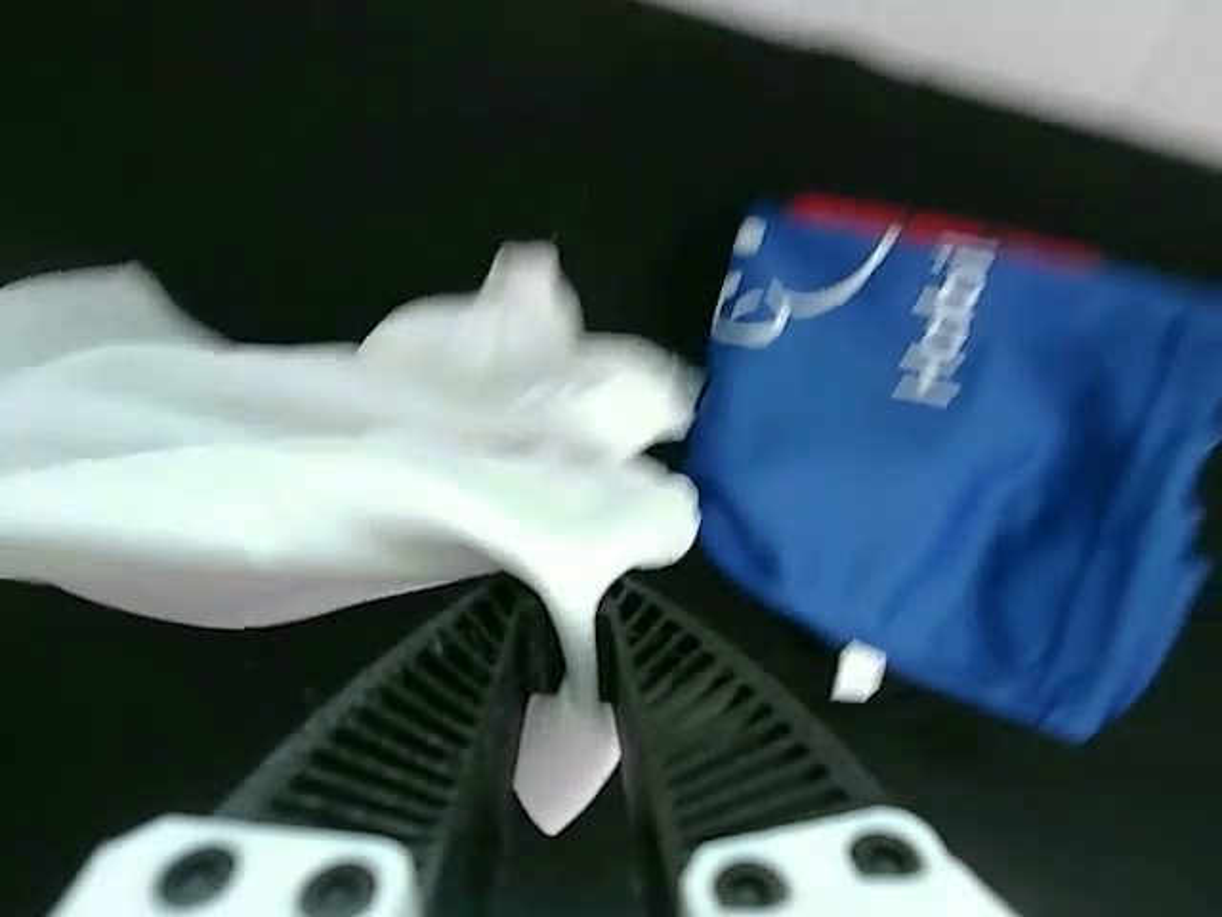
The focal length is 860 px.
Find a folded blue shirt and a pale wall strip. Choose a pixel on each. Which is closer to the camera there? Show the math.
Folded blue shirt: pixel (955, 459), depth: about 30.1 cm
Pale wall strip: pixel (1070, 60), depth: about 40.0 cm
Depths: 30.1 < 40.0
Answer: folded blue shirt
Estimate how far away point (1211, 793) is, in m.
0.340
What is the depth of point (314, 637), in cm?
31.5
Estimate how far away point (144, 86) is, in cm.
35.5
